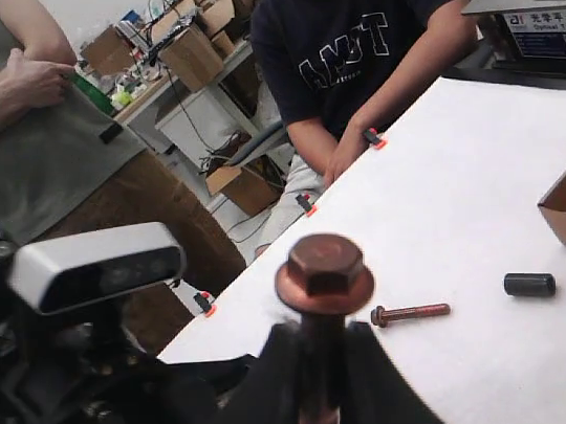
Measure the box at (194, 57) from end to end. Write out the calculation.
Physical size ≈ 16.1 cm
Edges: (177, 74), (210, 43)
Apparent size = √((210 - 177)² + (74 - 43)²) = 45 px
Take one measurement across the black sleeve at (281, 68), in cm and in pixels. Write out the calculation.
Physical size ≈ 24.2 cm
Edges: (255, 9), (303, 118)
Apparent size = √((303 - 255)² + (118 - 9)²) = 119 px
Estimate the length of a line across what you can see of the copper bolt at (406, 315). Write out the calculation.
Physical size ≈ 6.5 cm
Edges: (371, 317), (446, 314)
Apparent size = √((446 - 371)² + (317 - 314)²) = 75 px
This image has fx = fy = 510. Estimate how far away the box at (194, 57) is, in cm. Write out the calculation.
Depth = focal length · physical size / apparent size = 510 · 16.1 / 45 = 182.5 cm
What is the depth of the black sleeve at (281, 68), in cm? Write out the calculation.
Depth = focal length · physical size / apparent size = 510 · 24.2 / 119 = 103.7 cm
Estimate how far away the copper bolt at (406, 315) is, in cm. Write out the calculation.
Depth = focal length · physical size / apparent size = 510 · 6.5 / 75 = 44.2 cm
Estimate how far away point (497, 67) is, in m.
0.650
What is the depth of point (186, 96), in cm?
216.7
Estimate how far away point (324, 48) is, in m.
0.978
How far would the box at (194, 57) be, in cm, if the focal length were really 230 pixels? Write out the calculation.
Depth = focal length · physical size / apparent size = 230 · 16.1 / 45 = 82.3 cm
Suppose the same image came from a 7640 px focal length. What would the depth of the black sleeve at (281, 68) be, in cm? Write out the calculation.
Depth = focal length · physical size / apparent size = 7640 · 24.2 / 119 = 1553.7 cm
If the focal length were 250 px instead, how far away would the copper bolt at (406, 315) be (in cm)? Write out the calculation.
Depth = focal length · physical size / apparent size = 250 · 6.5 / 75 = 21.7 cm
